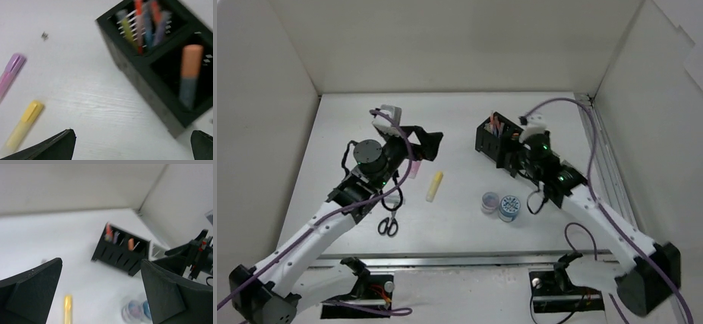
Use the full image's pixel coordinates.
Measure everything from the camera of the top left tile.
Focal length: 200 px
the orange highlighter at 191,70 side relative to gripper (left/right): Right
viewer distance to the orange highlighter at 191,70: 263 mm
